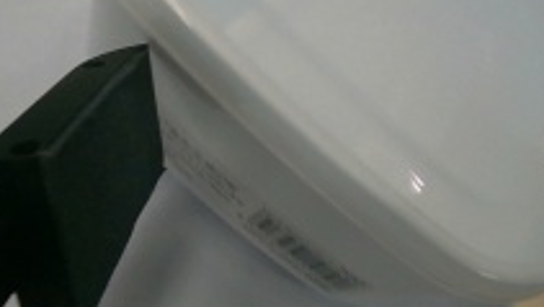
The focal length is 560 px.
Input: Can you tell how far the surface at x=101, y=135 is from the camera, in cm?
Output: Roughly 8.3cm
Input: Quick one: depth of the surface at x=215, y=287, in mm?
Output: Roughly 140mm
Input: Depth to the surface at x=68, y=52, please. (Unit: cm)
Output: Roughly 15.2cm
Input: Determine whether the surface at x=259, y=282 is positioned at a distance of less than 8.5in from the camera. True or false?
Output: True
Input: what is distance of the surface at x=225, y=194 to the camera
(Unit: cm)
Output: Roughly 13.0cm
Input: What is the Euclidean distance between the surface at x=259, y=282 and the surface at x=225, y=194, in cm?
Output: Roughly 2.7cm
